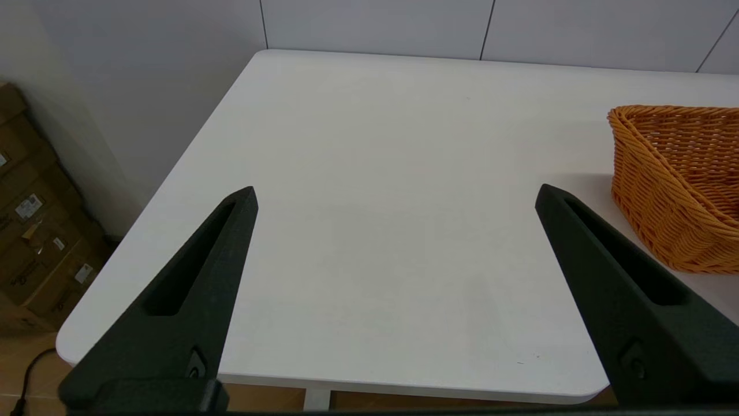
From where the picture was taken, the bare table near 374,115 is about 540 millimetres away.
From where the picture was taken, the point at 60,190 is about 1026 millimetres away.
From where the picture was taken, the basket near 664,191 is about 321 millimetres away.
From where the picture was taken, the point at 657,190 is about 336 millimetres away.
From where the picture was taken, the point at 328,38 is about 688 millimetres away.
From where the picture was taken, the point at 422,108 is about 561 millimetres away.
